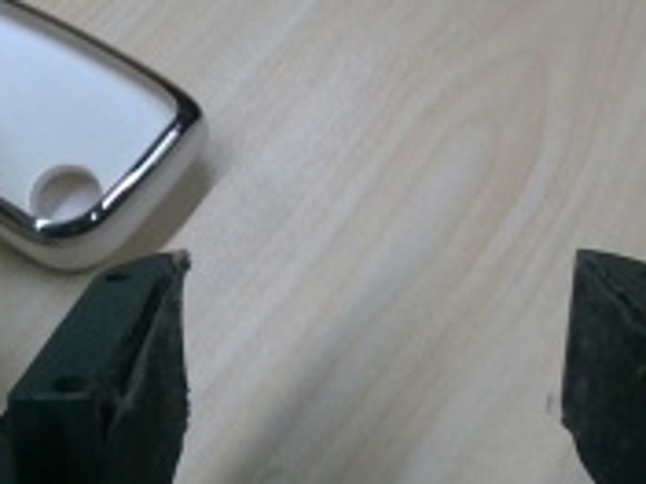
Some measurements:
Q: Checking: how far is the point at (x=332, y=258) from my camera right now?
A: 152 millimeters.
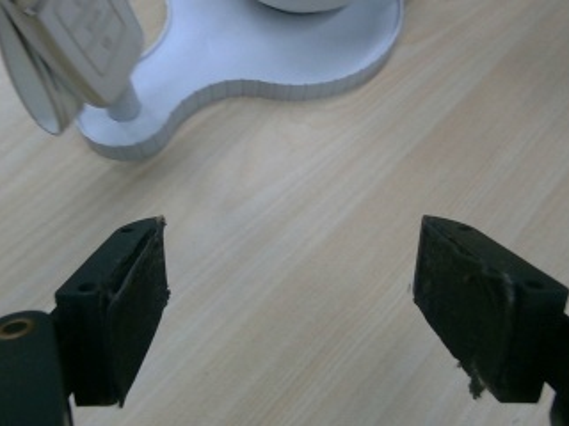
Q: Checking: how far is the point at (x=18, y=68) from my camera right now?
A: 146 millimeters.
